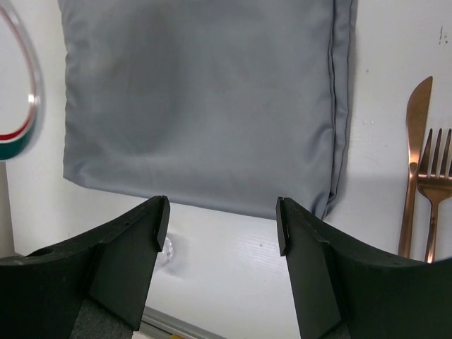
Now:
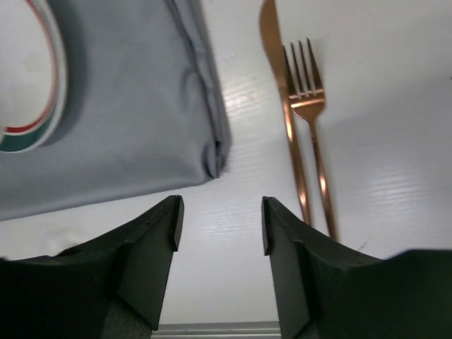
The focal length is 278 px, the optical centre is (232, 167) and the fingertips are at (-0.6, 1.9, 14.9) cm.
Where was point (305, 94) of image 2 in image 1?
[435, 177]
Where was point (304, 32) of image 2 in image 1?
out of view
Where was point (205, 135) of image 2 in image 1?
[323, 184]
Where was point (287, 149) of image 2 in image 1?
[400, 218]
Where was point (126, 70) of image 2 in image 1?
[267, 108]
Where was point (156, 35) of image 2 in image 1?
[306, 89]
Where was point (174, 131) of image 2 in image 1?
[292, 171]
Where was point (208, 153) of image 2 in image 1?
[320, 200]
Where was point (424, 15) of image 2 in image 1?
out of view
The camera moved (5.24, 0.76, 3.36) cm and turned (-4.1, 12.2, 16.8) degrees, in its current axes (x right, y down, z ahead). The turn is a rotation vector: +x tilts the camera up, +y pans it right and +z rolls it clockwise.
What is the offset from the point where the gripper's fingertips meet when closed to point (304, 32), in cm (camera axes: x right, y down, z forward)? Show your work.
Match in image 1: out of view, so can't triangulate
Depth by eye ≈ 21.2 cm
Right of the camera ≈ 5.6 cm
Down from the camera ≈ -10.4 cm
From the fingertips = (right, down, depth) − fingertips = (5.6, -10.4, 21.2) − (-0.6, 1.9, 14.9) = (6.2, -12.3, 6.3) cm
If I closed now, would that point be between the fingertips? no
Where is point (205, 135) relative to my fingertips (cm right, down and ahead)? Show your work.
Match in image 1: (323, 184)
Lens distortion: small
Corrected for the turn = (323, 184) rotated by (4.1, -12.2, -16.8) degrees = (260, 147)
Disparity in x = 260 − 205 = 55 px
Pixels from centre = 260 − 232 = 28 px
Depth = (focal length × move right − pixels from centre × move ahead) ÷ disparity = (278 × 5.24 − 28 × 3.36) ÷ 55 = (1456.72 − 94.08) ÷ 55 = 1362.64 ÷ 55 = 24.8 cm
Right of the camera = (x − centre x) × depth ÷ focal length = (205 − 232) × 24.8 ÷ 278 = -2.4 cm
Down from the camera = (y − centre y) × depth ÷ focal length = (135 − 167) × 24.8 ÷ 278 = -2.9 cm
From the fingertips = (right, down, depth) − fingertips = (-2.4, -2.9, 24.8) − (-0.6, 1.9, 14.9) = (-1.8, -4.8, 9.9) cm
If I closed now, would that point be between the fingertips? no
